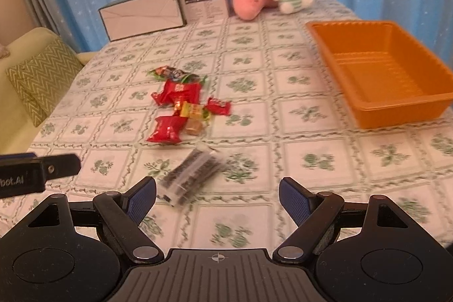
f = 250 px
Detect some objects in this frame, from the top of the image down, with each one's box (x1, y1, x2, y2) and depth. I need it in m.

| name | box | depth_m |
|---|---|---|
| green patterned pillow | [6, 38, 83, 126] | 1.056 |
| green candy packet | [147, 66, 206, 85] | 0.474 |
| red candy wrapper | [151, 80, 201, 105] | 0.401 |
| red candy wrapper | [204, 97, 231, 116] | 0.371 |
| yellow candy | [180, 101, 204, 120] | 0.372 |
| red candy wrapper | [146, 116, 187, 144] | 0.335 |
| brown candy | [185, 118, 204, 135] | 0.354 |
| clear plastic snack packet | [157, 143, 225, 206] | 0.267 |

